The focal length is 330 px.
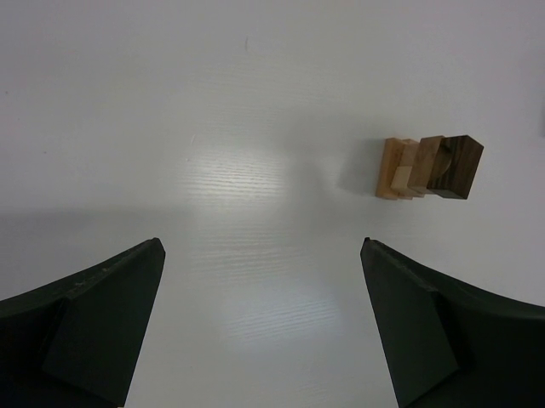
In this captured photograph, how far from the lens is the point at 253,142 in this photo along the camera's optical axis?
1.145 feet

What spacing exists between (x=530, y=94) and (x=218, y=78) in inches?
20.00

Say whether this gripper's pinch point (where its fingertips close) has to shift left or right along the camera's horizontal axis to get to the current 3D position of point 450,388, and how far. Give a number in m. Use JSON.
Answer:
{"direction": "right", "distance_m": 0.047}

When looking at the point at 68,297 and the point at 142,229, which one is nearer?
the point at 68,297

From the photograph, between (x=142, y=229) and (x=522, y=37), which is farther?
(x=522, y=37)

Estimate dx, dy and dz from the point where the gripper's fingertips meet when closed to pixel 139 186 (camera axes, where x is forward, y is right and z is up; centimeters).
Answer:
(15.9, -12.0, 3.5)

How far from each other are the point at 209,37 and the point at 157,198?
0.17 metres

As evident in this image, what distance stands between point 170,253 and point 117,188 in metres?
0.08

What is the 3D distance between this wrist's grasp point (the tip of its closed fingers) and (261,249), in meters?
0.21

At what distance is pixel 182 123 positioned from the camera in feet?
1.05

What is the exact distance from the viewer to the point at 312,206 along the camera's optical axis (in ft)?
1.25

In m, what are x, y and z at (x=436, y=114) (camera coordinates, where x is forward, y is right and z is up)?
(0.450, 0.218, 0.122)

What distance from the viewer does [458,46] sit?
1.502 ft

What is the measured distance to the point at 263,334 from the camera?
1.207 ft

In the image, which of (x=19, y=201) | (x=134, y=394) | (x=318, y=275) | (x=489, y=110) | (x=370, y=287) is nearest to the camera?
(x=370, y=287)

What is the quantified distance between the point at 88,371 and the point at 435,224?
462mm

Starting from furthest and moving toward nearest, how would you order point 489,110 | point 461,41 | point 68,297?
1. point 489,110
2. point 461,41
3. point 68,297

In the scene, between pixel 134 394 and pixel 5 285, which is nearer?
pixel 5 285

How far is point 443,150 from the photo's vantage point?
0.35 metres

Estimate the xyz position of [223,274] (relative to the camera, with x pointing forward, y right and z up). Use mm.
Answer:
(346, -54, -72)

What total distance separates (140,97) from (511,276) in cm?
60.0

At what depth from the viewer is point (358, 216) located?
0.41 meters

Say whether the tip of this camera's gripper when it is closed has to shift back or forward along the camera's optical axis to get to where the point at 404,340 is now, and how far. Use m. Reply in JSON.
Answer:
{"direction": "back", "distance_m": 0.049}

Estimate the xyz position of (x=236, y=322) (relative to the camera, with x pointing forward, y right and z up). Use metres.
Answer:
(0.355, -0.042, -0.126)

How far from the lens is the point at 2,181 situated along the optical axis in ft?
0.88

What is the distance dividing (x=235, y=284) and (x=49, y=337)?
28.1 centimetres

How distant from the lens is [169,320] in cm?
32.7
